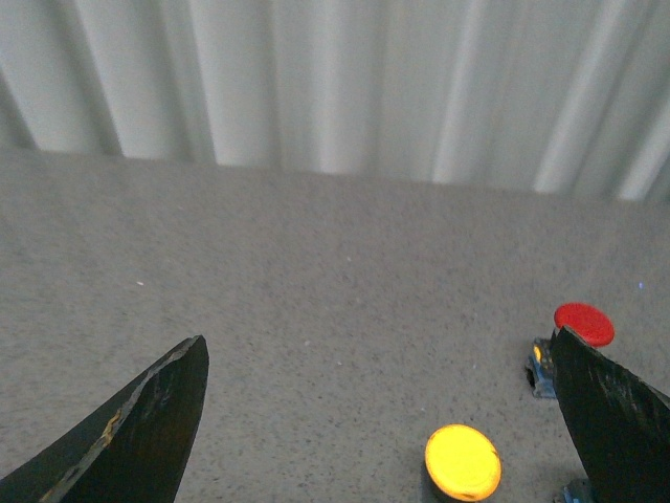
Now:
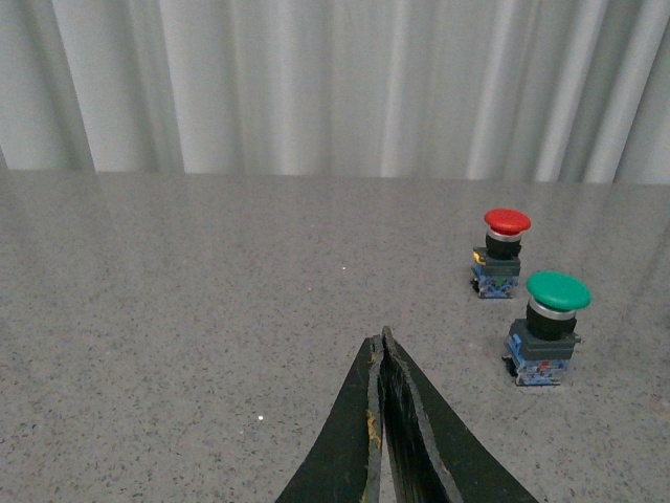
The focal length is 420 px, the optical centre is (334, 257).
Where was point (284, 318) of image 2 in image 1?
[306, 407]
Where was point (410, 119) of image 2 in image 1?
[474, 120]
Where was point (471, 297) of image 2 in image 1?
[524, 393]
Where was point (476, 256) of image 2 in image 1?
[537, 352]
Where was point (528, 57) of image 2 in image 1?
[636, 48]
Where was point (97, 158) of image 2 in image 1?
[126, 143]
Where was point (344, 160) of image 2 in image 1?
[392, 160]
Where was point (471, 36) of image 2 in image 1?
[564, 21]
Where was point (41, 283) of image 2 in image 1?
[57, 327]
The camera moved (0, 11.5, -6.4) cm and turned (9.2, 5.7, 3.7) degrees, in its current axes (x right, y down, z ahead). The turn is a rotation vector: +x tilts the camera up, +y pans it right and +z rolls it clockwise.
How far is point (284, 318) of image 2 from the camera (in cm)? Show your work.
Same point in image 1: (306, 407)
Lens distortion: small
With the camera's turn undone = (306, 407) rotated by (-9.2, -5.7, -3.7) degrees = (273, 494)
Shift in y = 494 - 318 = 176 px
Pixels from centre = 494 - 257 = 237 px
Depth = (focal length × move down - pixels from centre × move ahead) / shift = (420 × 11.5 - 237 × (-6.4)) / 176 = (4830 - (-1516.8)) / 176 = 6346.8 / 176 = 36.1 cm
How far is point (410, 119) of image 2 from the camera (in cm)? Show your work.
Same point in image 1: (474, 120)
Lens distortion: small
With the camera's turn undone = (474, 120) rotated by (-9.2, -5.7, -3.7) degrees = (418, 187)
Shift in y = 187 - 119 = 68 px
Pixels from centre = 187 - 257 = -70 px
Depth = (focal length × move down - pixels from centre × move ahead) / shift = (420 × 11.5 - (-70) × (-6.4)) / 68 = (4830 - 448) / 68 = 4382 / 68 = 64.4 cm
